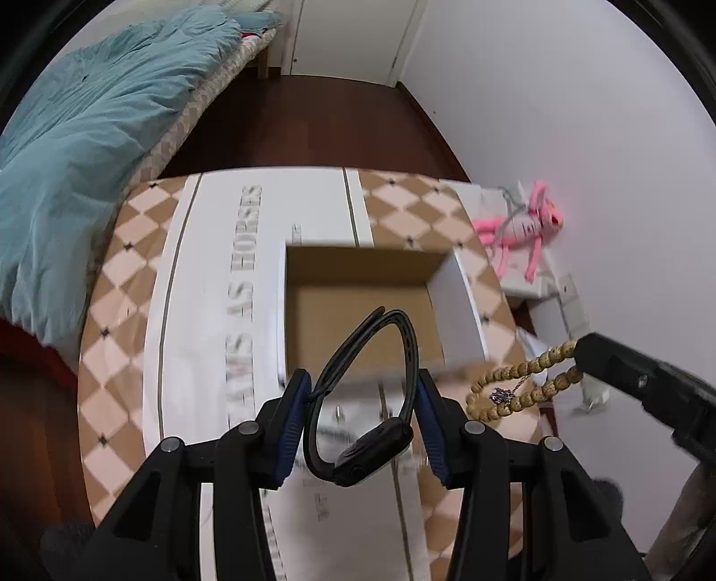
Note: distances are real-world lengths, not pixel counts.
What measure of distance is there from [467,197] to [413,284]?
2.253ft

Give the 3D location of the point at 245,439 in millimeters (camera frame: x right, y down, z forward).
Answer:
(-34, 40, 69)

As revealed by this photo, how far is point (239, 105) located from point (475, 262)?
1.640m

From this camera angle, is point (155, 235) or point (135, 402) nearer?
point (135, 402)

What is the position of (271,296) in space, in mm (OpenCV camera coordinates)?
(-94, -8, 282)

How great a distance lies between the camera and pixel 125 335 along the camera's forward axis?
0.712 ft

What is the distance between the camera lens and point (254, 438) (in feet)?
0.230

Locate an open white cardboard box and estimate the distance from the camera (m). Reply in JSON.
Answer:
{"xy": [461, 295], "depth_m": 0.266}

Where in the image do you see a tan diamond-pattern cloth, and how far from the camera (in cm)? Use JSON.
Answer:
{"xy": [125, 313], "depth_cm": 22.6}

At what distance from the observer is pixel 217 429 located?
210 millimetres

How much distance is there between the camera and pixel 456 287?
0.274 metres

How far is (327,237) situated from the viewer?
33.3 cm

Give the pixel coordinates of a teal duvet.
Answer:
[89, 134]

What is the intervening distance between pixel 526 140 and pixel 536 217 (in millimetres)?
345

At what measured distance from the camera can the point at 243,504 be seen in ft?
0.152

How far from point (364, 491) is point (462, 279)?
23.0 cm

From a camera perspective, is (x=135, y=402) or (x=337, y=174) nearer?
(x=135, y=402)

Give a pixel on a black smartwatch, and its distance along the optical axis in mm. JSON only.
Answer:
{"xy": [376, 452], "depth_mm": 88}

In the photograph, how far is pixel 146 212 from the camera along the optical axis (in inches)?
11.26

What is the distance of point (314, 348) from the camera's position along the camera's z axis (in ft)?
0.879

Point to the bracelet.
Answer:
[519, 380]
